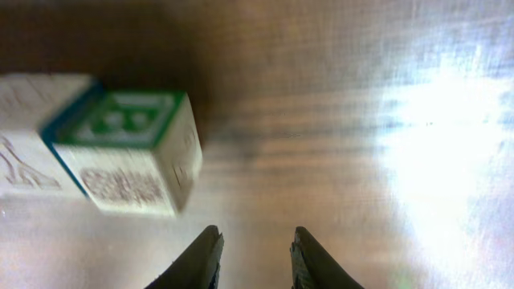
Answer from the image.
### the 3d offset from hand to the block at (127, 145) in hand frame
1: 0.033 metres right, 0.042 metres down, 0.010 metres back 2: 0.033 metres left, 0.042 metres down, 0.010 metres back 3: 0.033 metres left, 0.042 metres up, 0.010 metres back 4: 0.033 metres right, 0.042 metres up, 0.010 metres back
3: 0.033 metres left, 0.042 metres up, 0.010 metres back

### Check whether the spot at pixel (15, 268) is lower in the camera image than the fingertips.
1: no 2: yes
2: yes

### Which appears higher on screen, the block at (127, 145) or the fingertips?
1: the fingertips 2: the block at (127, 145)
2: the block at (127, 145)

